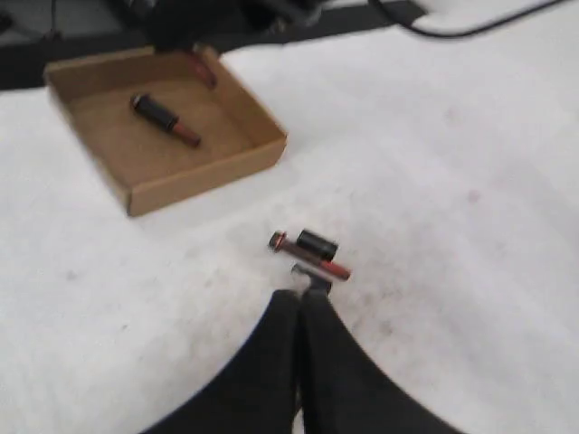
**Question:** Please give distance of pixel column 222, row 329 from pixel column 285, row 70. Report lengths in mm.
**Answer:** 338 millimeters

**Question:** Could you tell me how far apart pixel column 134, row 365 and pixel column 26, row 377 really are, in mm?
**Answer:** 62 millimeters

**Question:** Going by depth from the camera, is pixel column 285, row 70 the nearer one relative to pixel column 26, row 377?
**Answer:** no

